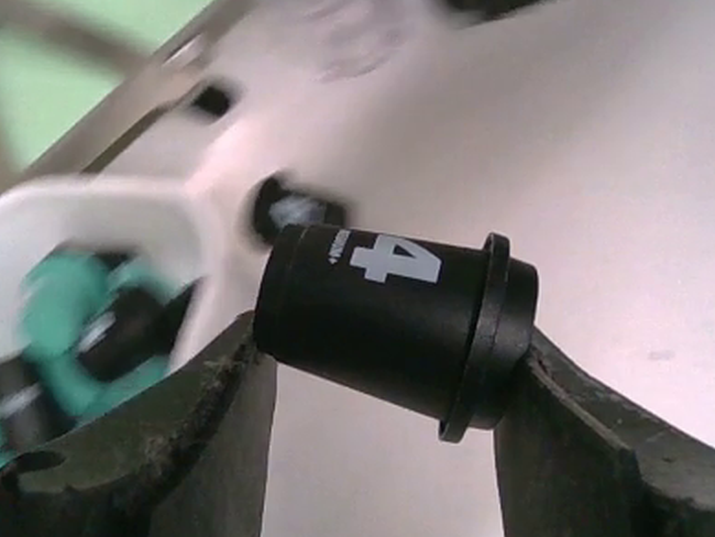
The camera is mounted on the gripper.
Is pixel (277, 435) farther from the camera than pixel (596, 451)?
yes
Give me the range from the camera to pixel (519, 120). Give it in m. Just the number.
0.326
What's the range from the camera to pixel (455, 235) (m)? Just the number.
0.311
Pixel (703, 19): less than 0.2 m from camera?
no
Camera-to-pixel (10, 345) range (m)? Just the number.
0.365
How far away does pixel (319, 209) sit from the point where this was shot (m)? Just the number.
0.315
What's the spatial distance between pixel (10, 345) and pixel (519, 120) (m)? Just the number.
0.277
